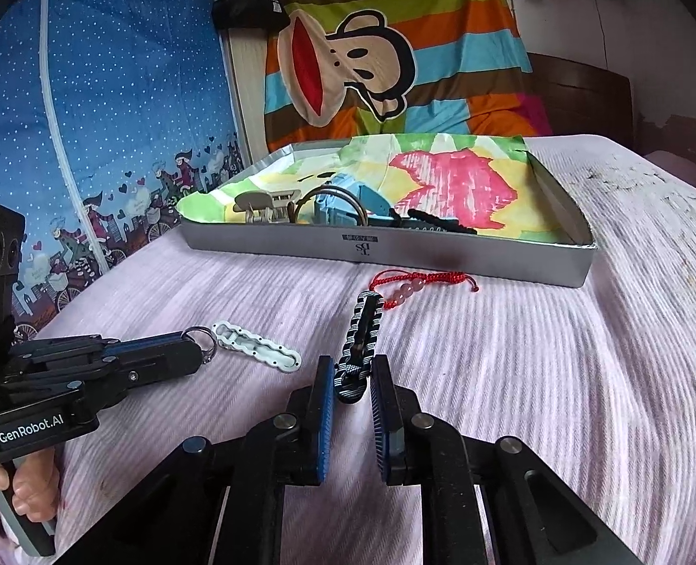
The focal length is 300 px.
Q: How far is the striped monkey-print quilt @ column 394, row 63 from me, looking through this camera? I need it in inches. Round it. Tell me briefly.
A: Depth: 44in.
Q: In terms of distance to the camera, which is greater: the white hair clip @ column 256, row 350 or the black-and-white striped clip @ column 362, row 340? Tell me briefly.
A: It would be the white hair clip.
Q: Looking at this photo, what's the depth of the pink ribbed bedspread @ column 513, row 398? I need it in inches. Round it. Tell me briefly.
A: I'd say 4in.
